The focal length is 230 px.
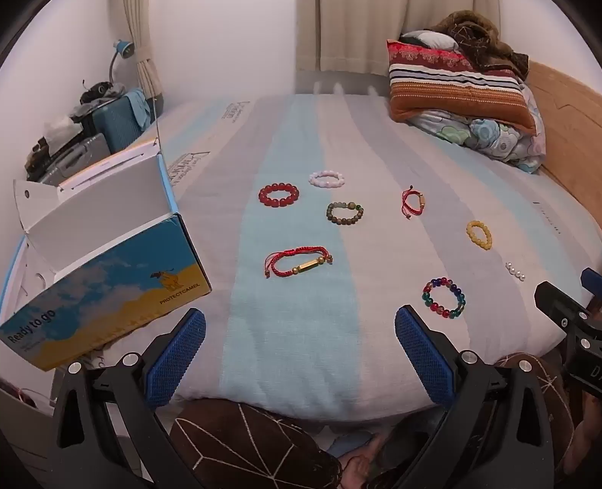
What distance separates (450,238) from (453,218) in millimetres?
64

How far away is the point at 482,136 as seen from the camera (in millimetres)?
648

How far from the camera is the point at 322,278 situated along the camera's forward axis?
292mm

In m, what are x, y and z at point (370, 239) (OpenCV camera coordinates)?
(0.103, -0.007, 0.337)

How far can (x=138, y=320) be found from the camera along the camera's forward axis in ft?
0.733

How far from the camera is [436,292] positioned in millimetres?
270

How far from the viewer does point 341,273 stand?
0.974 feet

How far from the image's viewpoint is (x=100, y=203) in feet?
0.977

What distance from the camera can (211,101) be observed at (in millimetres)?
1059

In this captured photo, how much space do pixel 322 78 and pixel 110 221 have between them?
125.1 centimetres

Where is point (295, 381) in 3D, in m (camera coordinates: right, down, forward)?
(-0.005, 0.140, 0.209)

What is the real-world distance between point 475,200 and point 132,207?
724 millimetres

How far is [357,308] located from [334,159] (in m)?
0.408

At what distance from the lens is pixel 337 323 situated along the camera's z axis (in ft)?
0.813

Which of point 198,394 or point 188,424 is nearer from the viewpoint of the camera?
point 188,424

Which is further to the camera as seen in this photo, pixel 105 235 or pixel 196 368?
pixel 105 235

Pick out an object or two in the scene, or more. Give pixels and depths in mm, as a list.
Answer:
- bed (298, 362): 220 mm

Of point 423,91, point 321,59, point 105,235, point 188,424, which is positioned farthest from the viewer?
point 321,59
